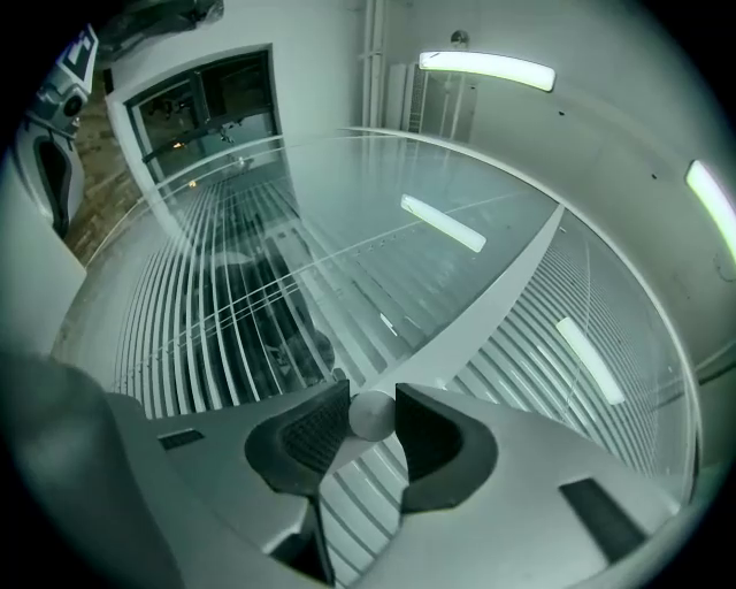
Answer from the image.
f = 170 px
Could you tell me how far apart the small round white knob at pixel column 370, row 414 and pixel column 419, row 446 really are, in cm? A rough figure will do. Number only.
4

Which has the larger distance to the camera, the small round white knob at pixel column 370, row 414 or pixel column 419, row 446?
small round white knob at pixel column 370, row 414

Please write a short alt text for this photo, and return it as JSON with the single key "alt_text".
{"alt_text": "Fisheye view of gripper jaws at a round knob, with a glossy striped surface behind"}

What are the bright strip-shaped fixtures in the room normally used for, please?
They are normally used to light up a room.

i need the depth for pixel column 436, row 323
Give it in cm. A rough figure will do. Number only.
18

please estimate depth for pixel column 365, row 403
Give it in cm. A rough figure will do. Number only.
10

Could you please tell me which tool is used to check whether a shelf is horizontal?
A spirit level

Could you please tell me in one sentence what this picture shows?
A fisheye view from a gripper shows its two dark-padded jaws around a small round knob, in front of a large shiny, striped surface in a room with bright strip lights.

